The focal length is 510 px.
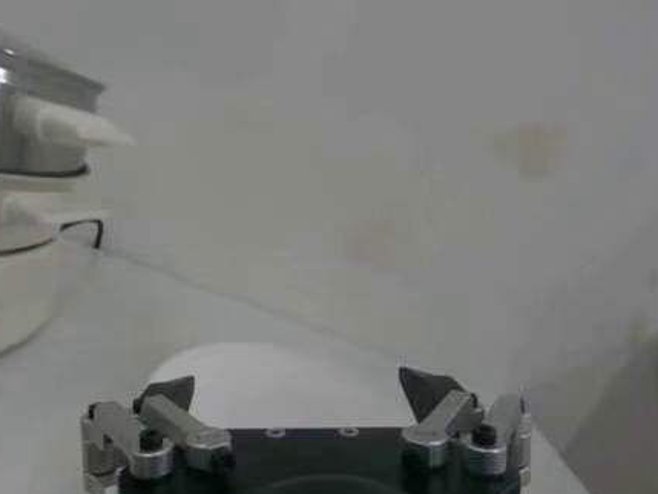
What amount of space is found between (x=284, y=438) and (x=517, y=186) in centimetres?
59.2

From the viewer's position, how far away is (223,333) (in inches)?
22.14

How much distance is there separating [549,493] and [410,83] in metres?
0.48

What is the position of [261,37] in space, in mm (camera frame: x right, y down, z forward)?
(-88, -268, 650)

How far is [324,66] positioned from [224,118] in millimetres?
145

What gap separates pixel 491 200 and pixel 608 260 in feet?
0.56

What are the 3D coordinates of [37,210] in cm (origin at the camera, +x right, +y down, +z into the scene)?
(-18.7, -2.4, 30.7)

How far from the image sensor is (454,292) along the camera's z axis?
2.293 feet

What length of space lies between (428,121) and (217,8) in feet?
1.01

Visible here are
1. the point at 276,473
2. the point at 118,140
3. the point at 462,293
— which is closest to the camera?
the point at 276,473

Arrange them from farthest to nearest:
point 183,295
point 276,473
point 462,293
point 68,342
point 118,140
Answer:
point 462,293, point 183,295, point 68,342, point 118,140, point 276,473

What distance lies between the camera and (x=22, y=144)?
0.31 m

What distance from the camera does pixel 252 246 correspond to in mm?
688

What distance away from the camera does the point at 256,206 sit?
680mm

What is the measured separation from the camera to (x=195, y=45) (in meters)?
0.65

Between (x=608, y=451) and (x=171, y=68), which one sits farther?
(x=608, y=451)

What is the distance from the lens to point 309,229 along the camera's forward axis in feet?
2.25

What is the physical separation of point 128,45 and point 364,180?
360 millimetres

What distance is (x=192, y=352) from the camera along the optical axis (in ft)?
1.43

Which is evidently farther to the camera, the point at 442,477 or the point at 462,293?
the point at 462,293

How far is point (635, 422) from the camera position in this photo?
0.73m

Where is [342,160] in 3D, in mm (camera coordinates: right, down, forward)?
(16, -113, 672)
